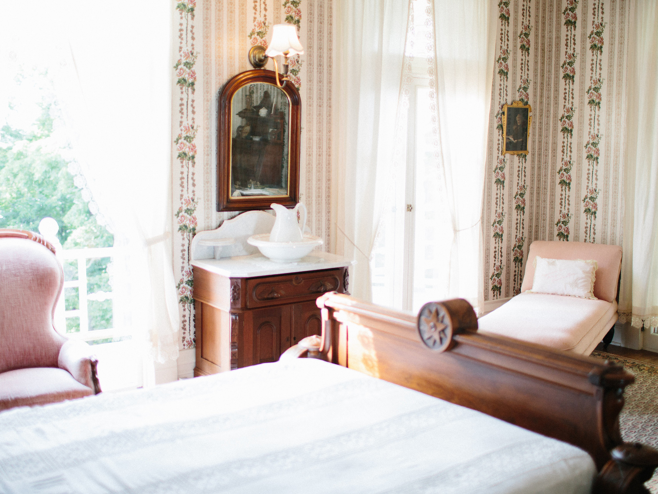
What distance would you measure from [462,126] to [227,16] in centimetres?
190

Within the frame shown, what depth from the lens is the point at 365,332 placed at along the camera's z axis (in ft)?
8.12

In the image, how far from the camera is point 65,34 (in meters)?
3.11

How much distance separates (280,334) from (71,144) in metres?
1.47

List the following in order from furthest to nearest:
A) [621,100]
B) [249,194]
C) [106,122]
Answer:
[621,100], [249,194], [106,122]

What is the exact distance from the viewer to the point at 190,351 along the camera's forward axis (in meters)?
3.78

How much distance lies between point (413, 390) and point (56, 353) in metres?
1.73

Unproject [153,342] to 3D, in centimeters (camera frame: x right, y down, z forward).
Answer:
(-96, 52, 350)

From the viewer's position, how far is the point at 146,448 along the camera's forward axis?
1.71m

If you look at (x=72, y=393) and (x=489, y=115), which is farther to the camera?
(x=489, y=115)

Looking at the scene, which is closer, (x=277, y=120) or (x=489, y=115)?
(x=277, y=120)

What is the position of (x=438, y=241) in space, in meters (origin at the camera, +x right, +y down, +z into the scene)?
(0.82, -0.04, 4.80)

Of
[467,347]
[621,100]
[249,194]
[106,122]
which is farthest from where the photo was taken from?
[621,100]

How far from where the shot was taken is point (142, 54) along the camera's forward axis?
10.9 feet

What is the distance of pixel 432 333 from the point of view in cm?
215

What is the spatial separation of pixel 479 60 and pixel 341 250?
179 centimetres

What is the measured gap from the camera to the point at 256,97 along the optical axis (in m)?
3.78

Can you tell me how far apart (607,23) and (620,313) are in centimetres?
223

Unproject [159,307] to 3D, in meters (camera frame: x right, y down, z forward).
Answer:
(-0.93, 0.33, 3.50)

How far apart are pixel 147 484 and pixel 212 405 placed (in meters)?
0.53

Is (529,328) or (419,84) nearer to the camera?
(529,328)

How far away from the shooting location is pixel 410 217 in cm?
463

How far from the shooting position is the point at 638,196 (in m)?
4.64
